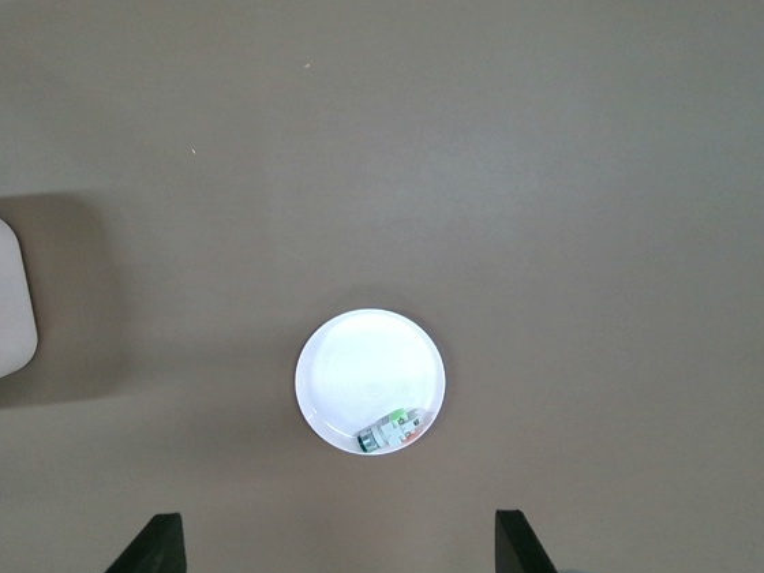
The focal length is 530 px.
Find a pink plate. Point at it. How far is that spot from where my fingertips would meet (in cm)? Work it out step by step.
Where the fingertips would meet: pixel (339, 521), depth ≈ 16.4 cm
Pink plate: pixel (371, 369), depth ≈ 66.1 cm
Forward = object depth - fingertip depth = 66.1 - 16.4 = 49.7 cm
Right of the fingertips ≈ 0.8 cm
Down from the fingertips ≈ -1.1 cm
Total distance = sqrt(forward^2 + right^2 + down^2) = sqrt(49.7^2 + 0.8^2 + (-1.1)^2) = 49.7 cm
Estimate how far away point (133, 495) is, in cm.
68.9
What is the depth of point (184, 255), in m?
0.65
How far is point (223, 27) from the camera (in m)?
0.61
